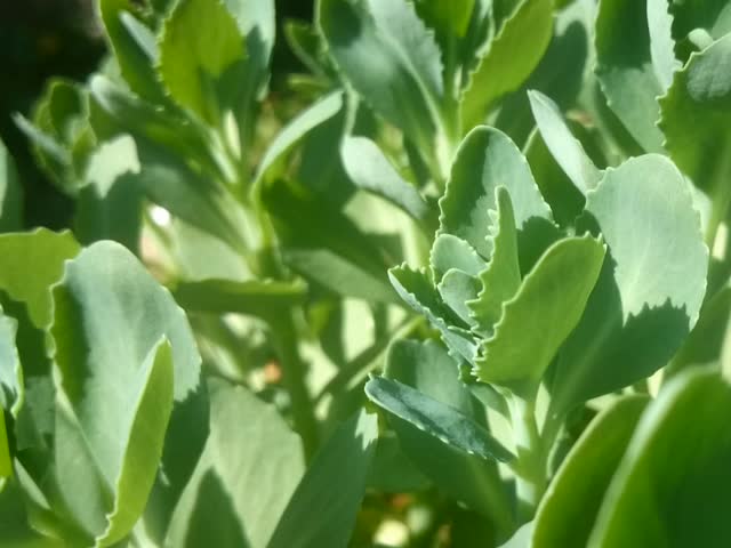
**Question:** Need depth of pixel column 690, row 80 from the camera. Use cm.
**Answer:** Maybe 36.7cm.

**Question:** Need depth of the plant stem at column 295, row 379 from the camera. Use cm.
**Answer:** Maybe 48.9cm.

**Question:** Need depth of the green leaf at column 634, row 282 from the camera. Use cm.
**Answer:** Maybe 35.7cm.

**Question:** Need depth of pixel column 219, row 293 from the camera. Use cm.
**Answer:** Maybe 44.8cm.

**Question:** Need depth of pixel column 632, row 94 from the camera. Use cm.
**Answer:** Maybe 41.1cm.

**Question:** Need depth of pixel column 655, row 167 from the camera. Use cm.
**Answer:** Maybe 34.6cm.

